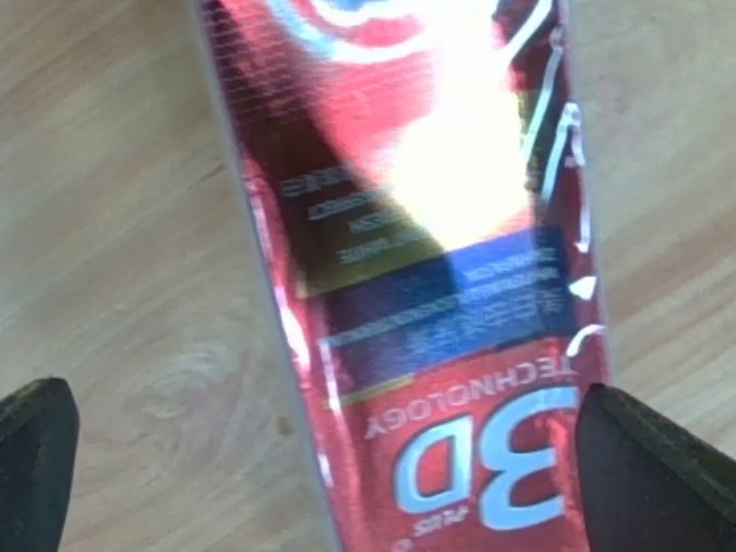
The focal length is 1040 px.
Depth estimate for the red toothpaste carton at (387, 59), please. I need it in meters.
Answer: Around 0.158 m.
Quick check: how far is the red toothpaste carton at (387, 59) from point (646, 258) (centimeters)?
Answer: Looks like 9.2 cm.
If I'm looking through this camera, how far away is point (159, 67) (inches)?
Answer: The depth is 7.5 in.
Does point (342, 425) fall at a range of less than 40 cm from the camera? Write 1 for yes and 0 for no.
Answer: 1
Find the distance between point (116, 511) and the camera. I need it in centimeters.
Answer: 22.0 cm or so.
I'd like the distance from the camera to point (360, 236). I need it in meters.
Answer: Close to 0.166 m.
